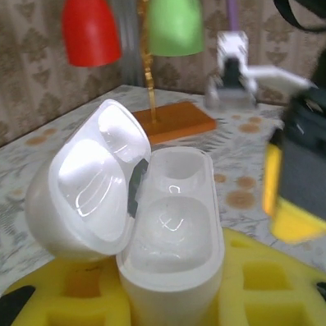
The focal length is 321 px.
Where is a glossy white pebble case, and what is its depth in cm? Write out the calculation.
Location: (168, 238)
Endpoints: (61, 147), (220, 279)
Size in pixels = √((220 − 61)² + (279 − 147)²) = 207 px
Actual size ≈ 3.9 cm
Distance from the camera = focal length × actual size ÷ size in pixels = 321 × 3.9 ÷ 207 = 6.0 cm
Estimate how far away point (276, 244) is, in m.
0.357
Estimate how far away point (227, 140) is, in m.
0.579
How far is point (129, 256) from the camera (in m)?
0.061
